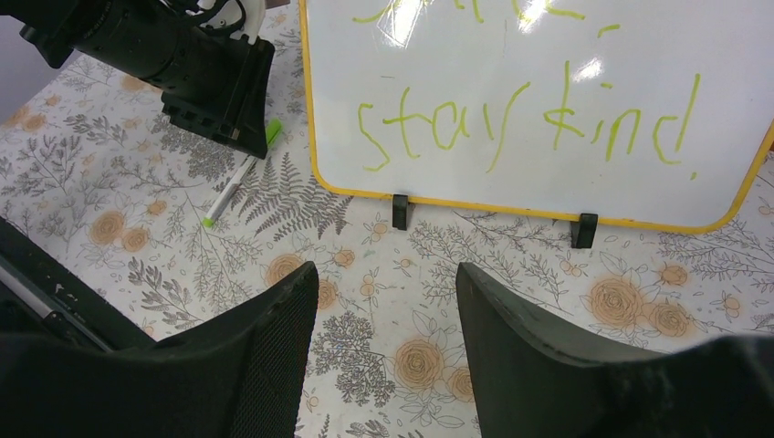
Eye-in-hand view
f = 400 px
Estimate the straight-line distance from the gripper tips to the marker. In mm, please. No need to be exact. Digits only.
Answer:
353
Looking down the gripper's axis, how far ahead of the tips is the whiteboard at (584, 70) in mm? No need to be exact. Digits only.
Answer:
180
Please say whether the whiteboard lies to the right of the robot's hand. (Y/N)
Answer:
Y.
